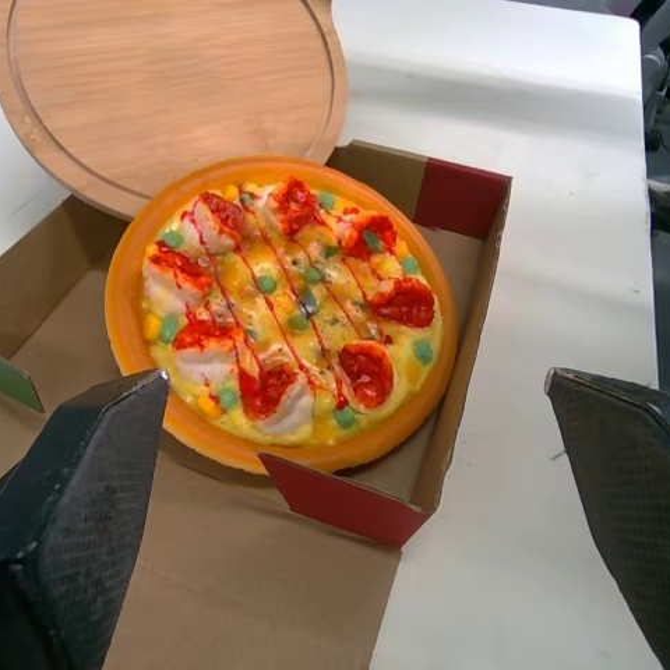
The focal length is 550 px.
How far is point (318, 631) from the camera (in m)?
0.19
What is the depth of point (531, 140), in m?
0.43
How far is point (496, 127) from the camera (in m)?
0.43
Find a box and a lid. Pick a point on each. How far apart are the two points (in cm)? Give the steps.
Box: at (246, 582), depth ≈ 20.3 cm
Lid: at (131, 94), depth ≈ 28.5 cm
Gap across the image ≈ 22.9 cm
Depth gap = 28.5 - 20.3 = 8.2 cm
Total distance = √(gap across the image² + depth gap²) = √(22.9² + 8.2²) = 24.3 cm
